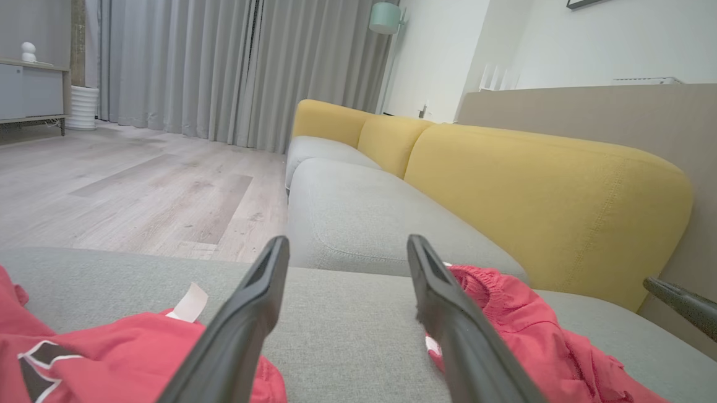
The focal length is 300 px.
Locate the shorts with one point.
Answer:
(537, 338)

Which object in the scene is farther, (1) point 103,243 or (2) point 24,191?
(2) point 24,191

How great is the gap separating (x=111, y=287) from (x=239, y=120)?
343.9 cm

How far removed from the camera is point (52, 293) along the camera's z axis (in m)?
0.261

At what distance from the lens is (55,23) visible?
2.273 meters

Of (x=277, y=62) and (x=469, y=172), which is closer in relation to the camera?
(x=469, y=172)

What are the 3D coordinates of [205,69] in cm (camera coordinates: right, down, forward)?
(-162.0, -139.7, 318.3)

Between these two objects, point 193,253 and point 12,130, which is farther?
point 12,130

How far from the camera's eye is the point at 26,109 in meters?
1.763

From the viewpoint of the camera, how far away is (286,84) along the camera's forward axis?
340.5 cm

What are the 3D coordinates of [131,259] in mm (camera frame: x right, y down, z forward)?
(-279, 72, 351)

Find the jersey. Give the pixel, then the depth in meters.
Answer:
(104, 368), 0.165 meters

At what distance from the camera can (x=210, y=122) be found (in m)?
3.321

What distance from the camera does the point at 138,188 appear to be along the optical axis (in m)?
1.537

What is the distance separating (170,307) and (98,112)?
12.728 feet

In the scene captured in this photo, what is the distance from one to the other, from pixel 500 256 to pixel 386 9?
9.452 feet

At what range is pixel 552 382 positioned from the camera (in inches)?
8.83

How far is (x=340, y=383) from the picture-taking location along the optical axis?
0.234m

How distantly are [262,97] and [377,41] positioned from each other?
1.430m
